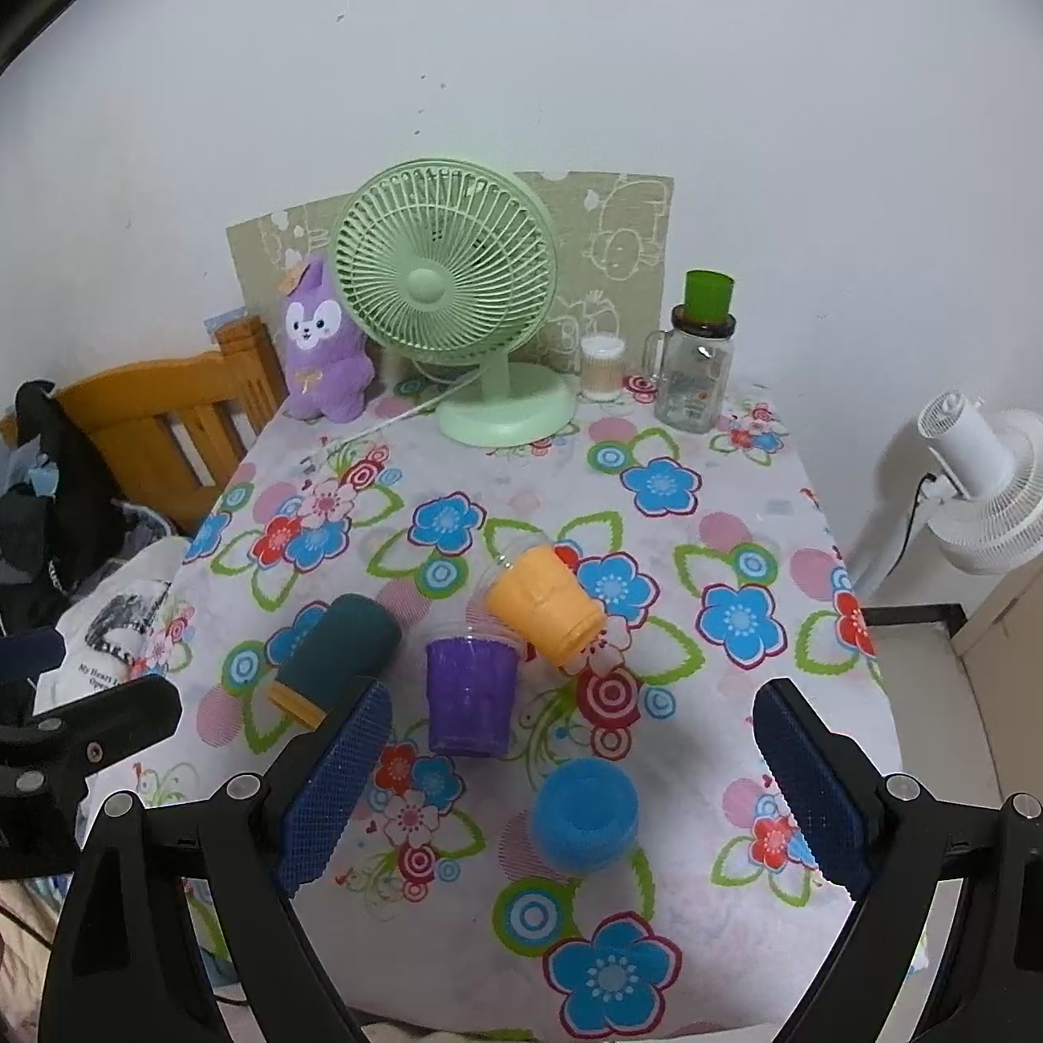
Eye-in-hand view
closest between the blue cup at pixel (x=585, y=812) and the dark green cup at pixel (x=338, y=654):
The blue cup
the floral tablecloth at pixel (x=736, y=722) distance from lens:
344 millimeters
the purple cup at pixel (x=470, y=694) distance from lens:
300 millimeters
the orange cup at pixel (x=547, y=606) camera range:
347 millimeters
